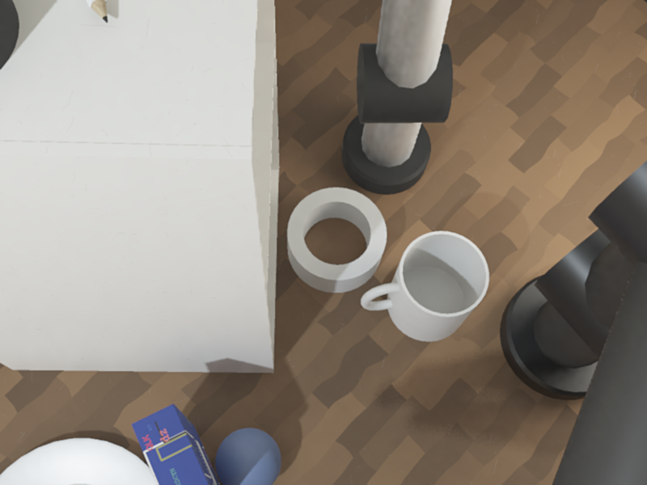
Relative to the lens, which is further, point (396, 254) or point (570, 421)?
point (396, 254)

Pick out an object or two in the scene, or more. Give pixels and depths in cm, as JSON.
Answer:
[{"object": "ball", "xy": [248, 458], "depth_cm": 75.5}, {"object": "mug", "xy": [434, 284], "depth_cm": 89.1}]

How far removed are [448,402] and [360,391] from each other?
0.098 meters

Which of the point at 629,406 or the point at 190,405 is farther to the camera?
the point at 190,405

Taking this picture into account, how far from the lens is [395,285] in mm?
795

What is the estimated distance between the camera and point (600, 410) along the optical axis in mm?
450

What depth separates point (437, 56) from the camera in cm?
73.9

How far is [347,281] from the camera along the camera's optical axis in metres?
0.852

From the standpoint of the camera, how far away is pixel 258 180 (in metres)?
0.642

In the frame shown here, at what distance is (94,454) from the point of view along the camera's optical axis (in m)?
0.802

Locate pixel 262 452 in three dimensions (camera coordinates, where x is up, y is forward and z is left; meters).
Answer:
(-0.207, 0.762, 0.060)

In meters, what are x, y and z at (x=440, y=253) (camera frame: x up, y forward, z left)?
(-0.012, 0.855, -0.129)

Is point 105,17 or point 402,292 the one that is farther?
point 402,292

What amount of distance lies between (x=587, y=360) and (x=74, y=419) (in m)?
0.543

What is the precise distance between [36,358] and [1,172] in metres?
0.458

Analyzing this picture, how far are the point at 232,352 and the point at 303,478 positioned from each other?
17.0 cm

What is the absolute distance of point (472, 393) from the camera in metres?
0.854

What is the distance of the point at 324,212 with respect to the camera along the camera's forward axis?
0.899 meters
